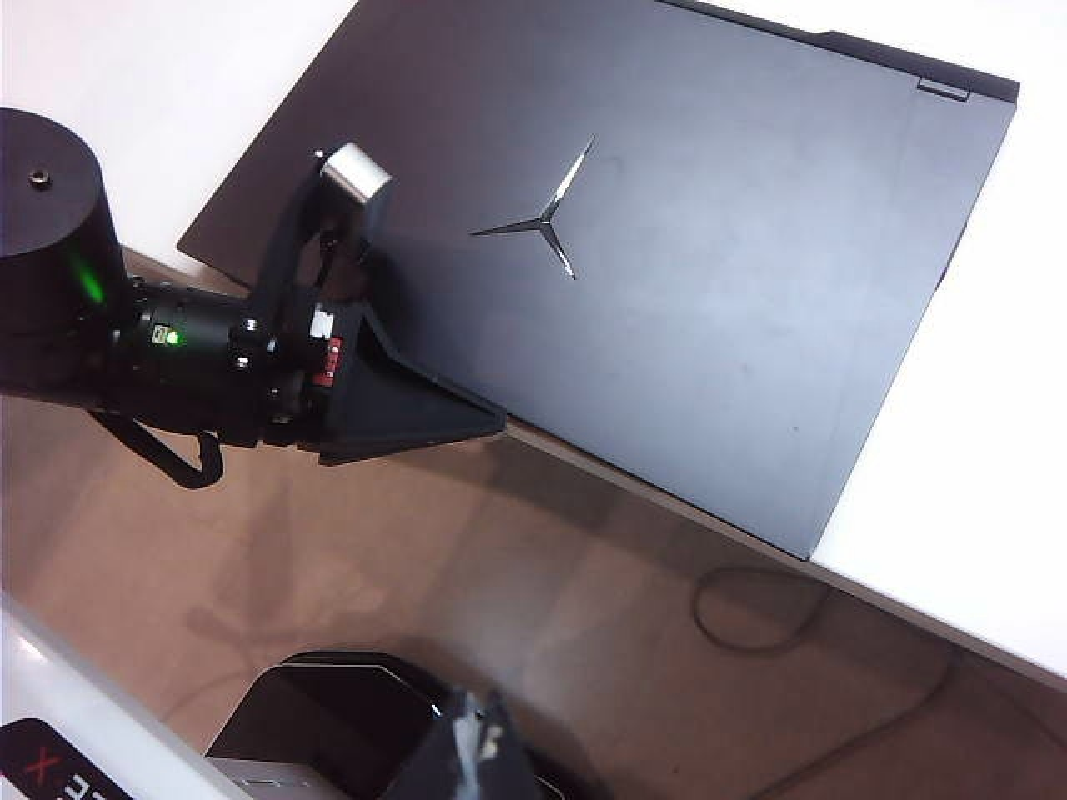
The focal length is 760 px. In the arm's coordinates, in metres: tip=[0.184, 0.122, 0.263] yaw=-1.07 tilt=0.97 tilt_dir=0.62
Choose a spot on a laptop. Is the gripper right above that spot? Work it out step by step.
Laptop: pixel (676, 224)
Going straight down, the gripper lands at: (675, 724)
Offset right in the image ≈ 0.032 m
Offset up in the image ≈ 0.224 m
Image right, in the arm's axes = (cos(yaw), sin(yaw)) = (cos(-1.07), sin(-1.07)) = (0.480, -0.877)
Image up, in the arm's axes = (-sin(yaw), cos(yaw)) = (0.877, 0.480)
Move = offset right × image right + offset up × image up = 0.032 × (0.480, -0.877) + 0.224 × (0.877, 0.480) = (0.212, 0.079) m
Target = tip + move = (0.184, 0.122) + (0.212, 0.079) = (0.396, 0.201) m
Length of the move = √(0.212² + 0.079²) = 0.226 m
Lined up (within 0.02 m)? 0.226 ≥ 0.02, so no
